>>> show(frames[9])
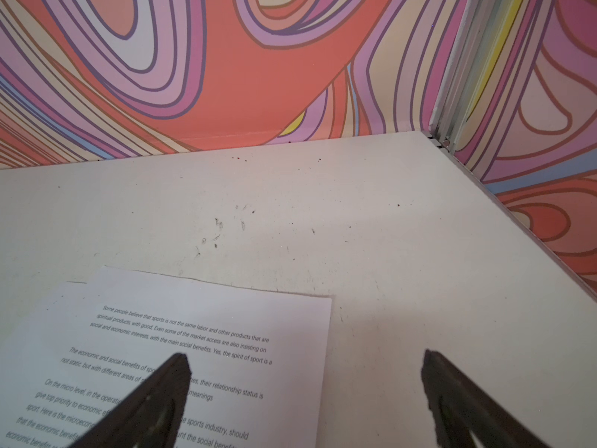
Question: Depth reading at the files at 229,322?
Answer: The distance between the lens and the files at 229,322 is 191mm.

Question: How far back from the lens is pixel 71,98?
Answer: Looking through the camera, pixel 71,98 is about 355mm away.

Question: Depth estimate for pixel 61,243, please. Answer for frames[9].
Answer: The estimated depth of pixel 61,243 from the camera is 259mm.

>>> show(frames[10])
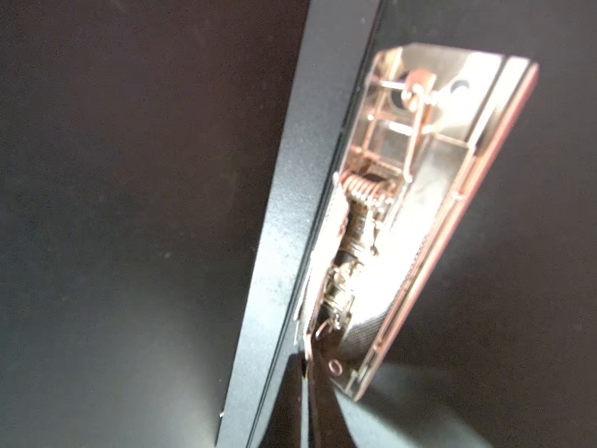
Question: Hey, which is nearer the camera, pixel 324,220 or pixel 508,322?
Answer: In the depth comparison of pixel 324,220 and pixel 508,322, the closer one is pixel 508,322.

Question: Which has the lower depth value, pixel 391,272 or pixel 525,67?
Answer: Comparing how far pixel 391,272 and pixel 525,67 are from the camera, the nearer is pixel 525,67.

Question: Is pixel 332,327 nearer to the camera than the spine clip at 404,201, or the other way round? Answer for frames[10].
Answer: Looking at the spine clip at 404,201 and pixel 332,327, the camera sits closer to the spine clip at 404,201.

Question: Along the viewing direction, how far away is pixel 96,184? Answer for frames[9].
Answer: From the lens, pixel 96,184 is about 329mm away.

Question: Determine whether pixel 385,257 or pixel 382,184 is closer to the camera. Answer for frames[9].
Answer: Comparing how far pixel 385,257 and pixel 382,184 are from the camera, the nearer is pixel 385,257.

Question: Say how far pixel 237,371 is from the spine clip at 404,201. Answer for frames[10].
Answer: The segment joining pixel 237,371 and the spine clip at 404,201 has a length of 122mm.

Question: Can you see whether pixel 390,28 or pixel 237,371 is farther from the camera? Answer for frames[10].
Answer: From the camera's viewpoint, the farther of pixel 390,28 and pixel 237,371 is pixel 237,371.

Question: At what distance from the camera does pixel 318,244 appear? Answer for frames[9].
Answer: Relative to the camera, pixel 318,244 sits at a depth of 241mm.

